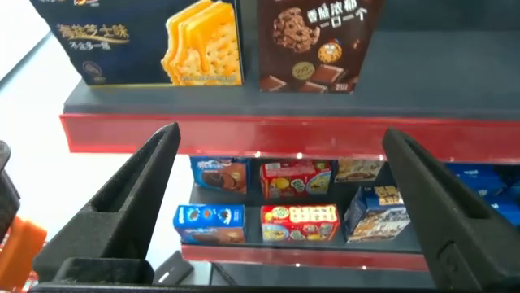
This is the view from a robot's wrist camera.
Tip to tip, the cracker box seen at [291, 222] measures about 14.6cm.
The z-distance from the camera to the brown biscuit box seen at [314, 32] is 19.6cm.
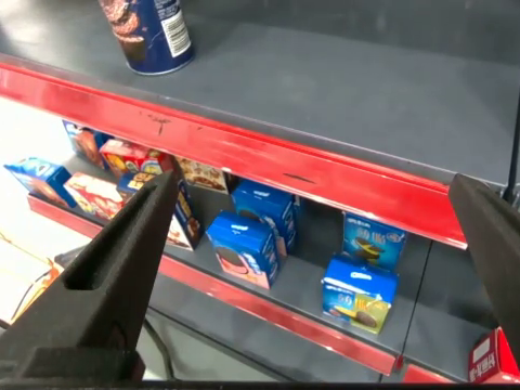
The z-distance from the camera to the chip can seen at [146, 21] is 29.2cm.
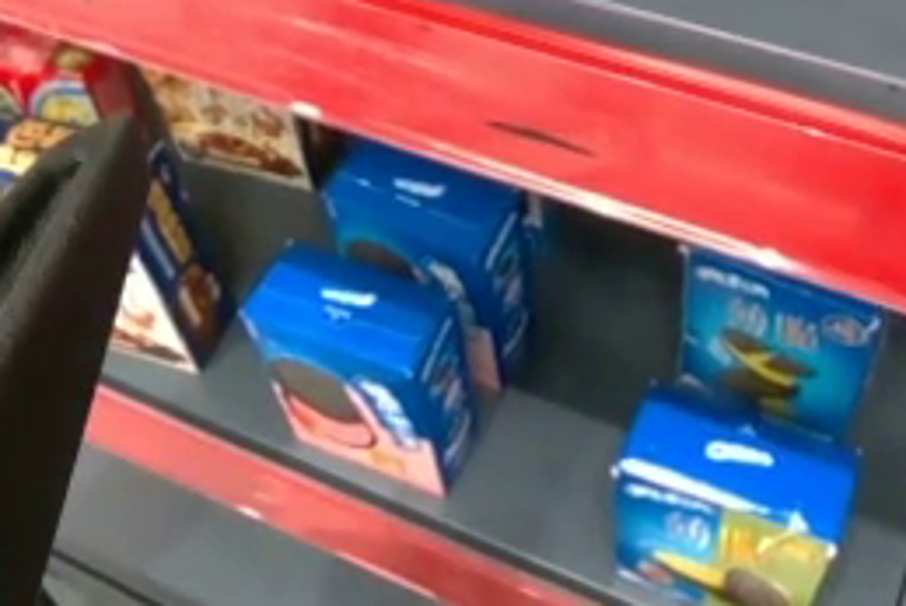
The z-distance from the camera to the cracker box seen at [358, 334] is 53.6cm.
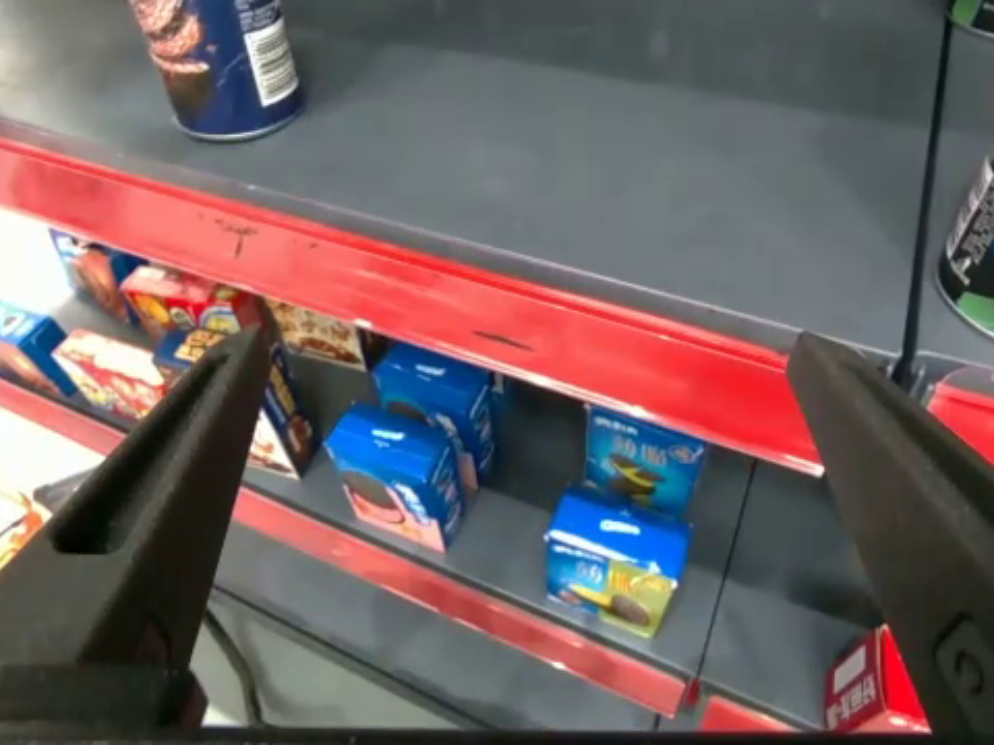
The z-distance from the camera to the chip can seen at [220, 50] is 29.7cm.
